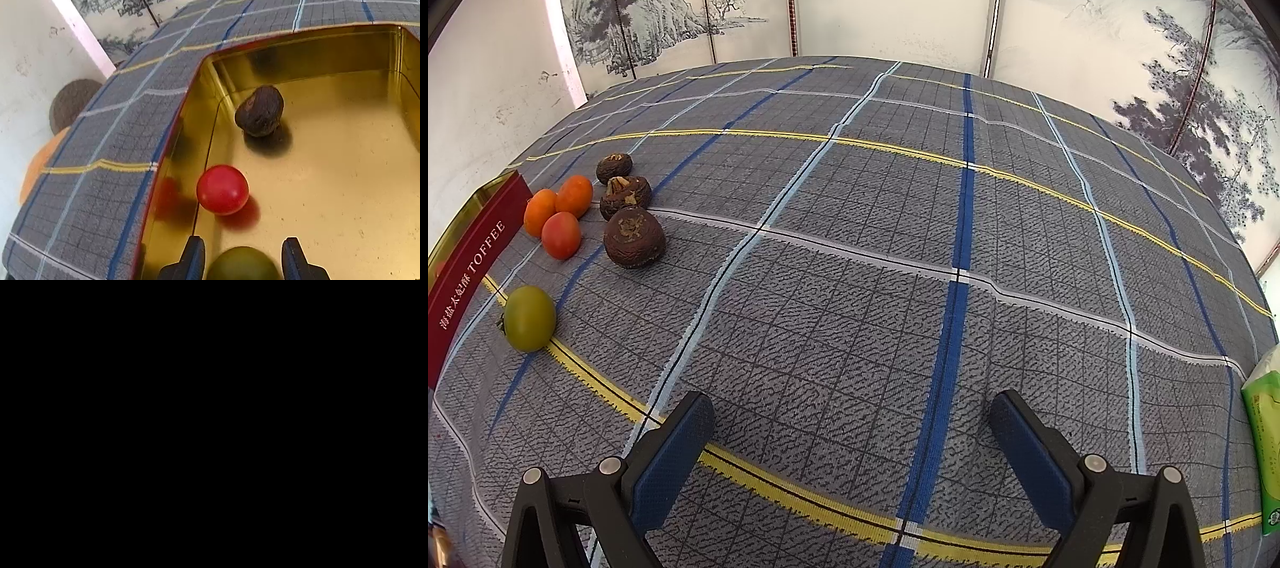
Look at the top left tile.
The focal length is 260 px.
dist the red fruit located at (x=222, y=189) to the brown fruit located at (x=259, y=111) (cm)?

My estimate is 6.6 cm.

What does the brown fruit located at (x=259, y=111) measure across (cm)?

The brown fruit located at (x=259, y=111): about 3.8 cm.

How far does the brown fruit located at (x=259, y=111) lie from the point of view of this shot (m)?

Close to 0.178 m.

